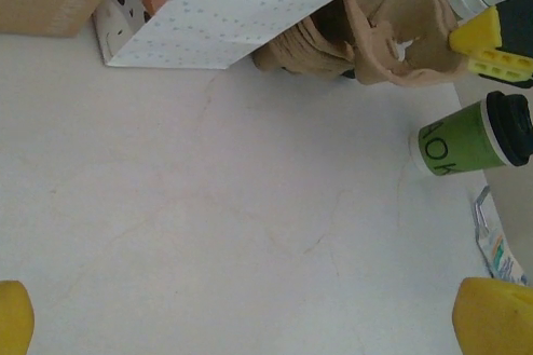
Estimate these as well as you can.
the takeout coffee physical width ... 3.0 inches
